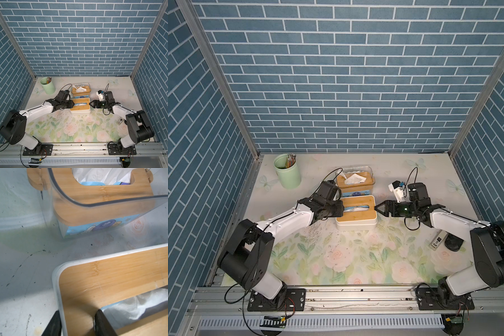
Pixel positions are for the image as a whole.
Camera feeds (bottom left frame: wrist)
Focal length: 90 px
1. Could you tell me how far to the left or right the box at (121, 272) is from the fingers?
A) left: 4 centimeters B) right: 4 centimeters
B
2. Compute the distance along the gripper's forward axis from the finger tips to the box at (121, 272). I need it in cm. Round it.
2 centimeters
